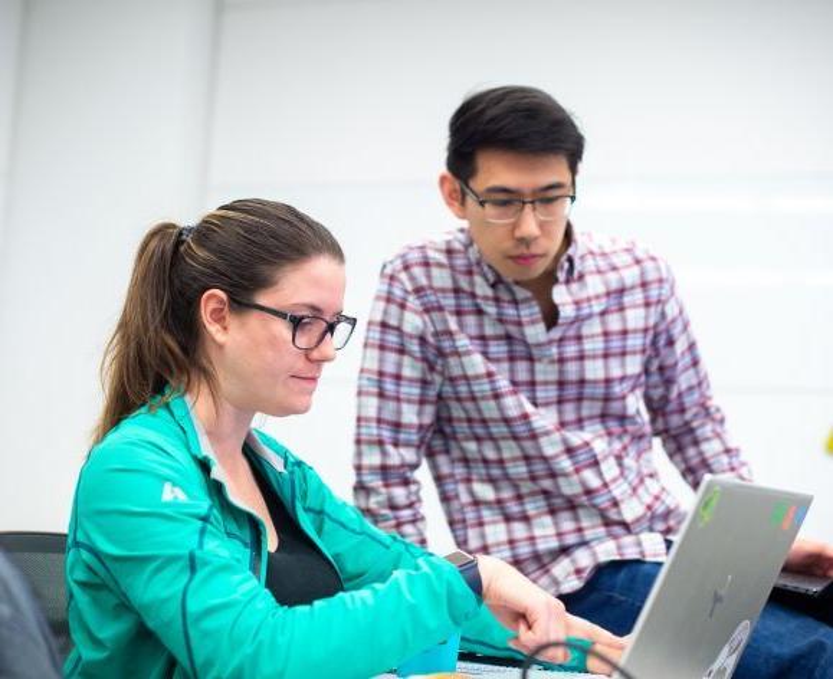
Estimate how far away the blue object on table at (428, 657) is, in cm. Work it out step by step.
Opposite edges: (397, 674), (459, 644)
Physical size ≈ 8.2 cm
Size in pixels = √((459 - 397)² + (674 - 644)²) = 69 px
Focal length ≈ 1160 px
Depth = focal length × physical size / size in pixels = 1160 × 8.2 / 69 = 137.9 cm
